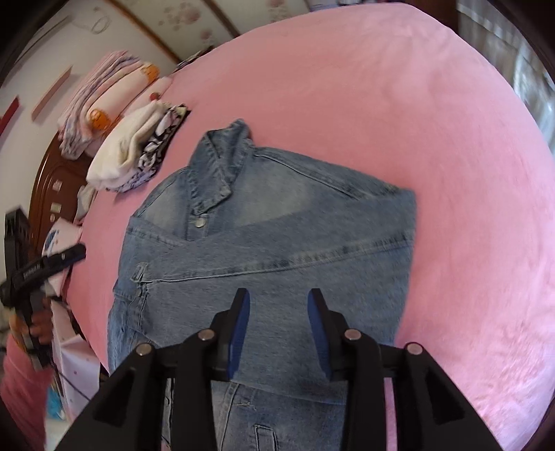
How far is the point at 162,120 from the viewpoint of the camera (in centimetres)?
47.7

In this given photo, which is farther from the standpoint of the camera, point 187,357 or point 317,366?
point 317,366

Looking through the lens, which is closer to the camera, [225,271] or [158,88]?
[225,271]

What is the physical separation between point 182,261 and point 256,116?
300mm

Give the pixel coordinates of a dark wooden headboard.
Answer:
(52, 173)

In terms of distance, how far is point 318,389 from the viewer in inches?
6.56

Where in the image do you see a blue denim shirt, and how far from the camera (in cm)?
(277, 222), 26.1 cm

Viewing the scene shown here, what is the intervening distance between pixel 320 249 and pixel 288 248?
0.039 meters

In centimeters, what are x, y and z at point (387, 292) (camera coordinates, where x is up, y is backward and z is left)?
(-4.7, -16.3, -9.5)

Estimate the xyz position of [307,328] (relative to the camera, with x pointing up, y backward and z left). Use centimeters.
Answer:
(-8.9, -19.7, -2.9)

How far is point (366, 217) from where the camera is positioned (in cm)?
20.5

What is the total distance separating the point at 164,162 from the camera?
1.612ft

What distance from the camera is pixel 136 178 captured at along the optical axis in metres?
0.490

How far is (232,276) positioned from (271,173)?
14.9 cm

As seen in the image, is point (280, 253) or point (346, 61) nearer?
point (280, 253)

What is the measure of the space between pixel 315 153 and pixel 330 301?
0.622 feet

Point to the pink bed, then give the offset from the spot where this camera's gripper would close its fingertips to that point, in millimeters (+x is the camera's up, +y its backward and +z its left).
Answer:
(381,104), offset (240, -118, -156)

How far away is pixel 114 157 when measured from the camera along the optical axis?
0.415 metres

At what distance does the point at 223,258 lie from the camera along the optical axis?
0.279 metres

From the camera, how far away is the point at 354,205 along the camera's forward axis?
218 millimetres
